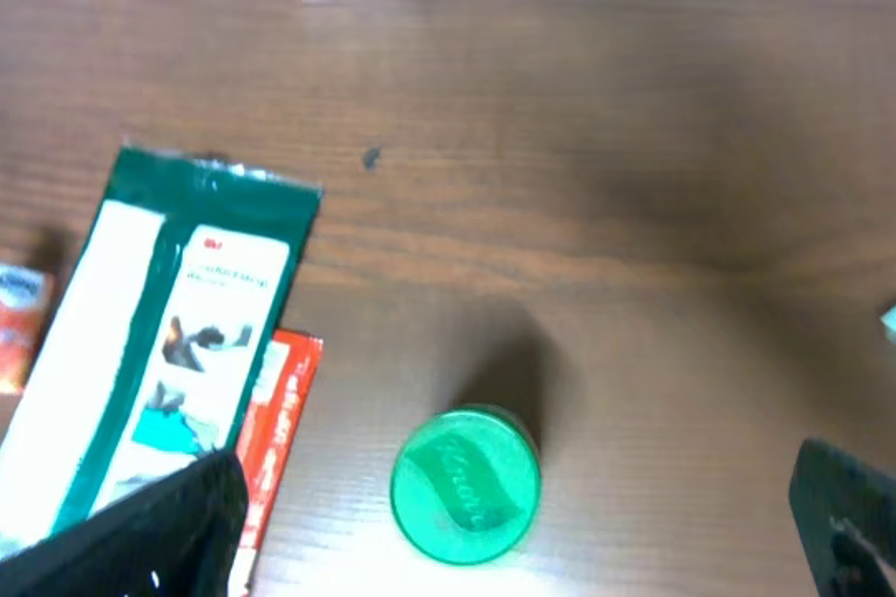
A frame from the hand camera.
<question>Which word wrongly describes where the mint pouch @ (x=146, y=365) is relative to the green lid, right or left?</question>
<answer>right</answer>
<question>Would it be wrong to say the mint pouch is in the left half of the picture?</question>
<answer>no</answer>
